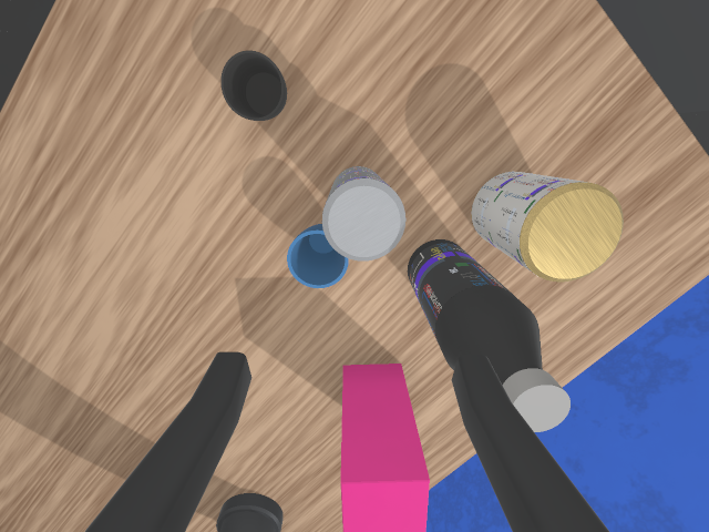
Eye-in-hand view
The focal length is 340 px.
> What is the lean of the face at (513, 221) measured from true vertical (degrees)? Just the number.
0
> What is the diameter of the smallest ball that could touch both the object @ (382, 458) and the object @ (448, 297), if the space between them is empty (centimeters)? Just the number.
9.2
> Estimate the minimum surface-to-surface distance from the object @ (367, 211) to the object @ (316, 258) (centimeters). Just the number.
0.6
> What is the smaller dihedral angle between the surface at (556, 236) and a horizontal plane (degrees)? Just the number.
0
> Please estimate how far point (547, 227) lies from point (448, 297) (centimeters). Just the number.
8.5
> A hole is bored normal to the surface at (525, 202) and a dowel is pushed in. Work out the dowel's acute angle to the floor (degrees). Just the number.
0
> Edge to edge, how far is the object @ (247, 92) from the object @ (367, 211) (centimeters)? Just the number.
7.1
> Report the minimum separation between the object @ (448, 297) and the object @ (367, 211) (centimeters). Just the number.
5.8
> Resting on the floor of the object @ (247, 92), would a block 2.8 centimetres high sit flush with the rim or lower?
yes
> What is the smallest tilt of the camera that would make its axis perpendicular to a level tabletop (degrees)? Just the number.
20
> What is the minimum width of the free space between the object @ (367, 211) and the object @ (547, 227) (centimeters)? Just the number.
8.8
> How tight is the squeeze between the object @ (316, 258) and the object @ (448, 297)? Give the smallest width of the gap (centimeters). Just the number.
6.8
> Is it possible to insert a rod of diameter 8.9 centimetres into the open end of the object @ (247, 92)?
no
